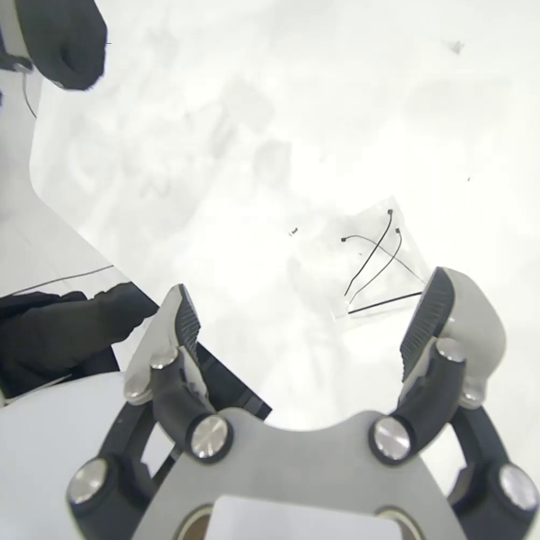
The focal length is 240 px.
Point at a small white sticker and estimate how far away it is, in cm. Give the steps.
Location: (298, 539)
Edges: (206, 533), (402, 533)
Apparent size = 402 - 206 = 196 px
Real size ≈ 3.6 cm
Distance from the camera = focal length × real size / apparent size = 240 × 3.6 / 196 = 4.4 cm
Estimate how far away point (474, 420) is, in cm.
7.2
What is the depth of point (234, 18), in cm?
25.9
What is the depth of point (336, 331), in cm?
26.6
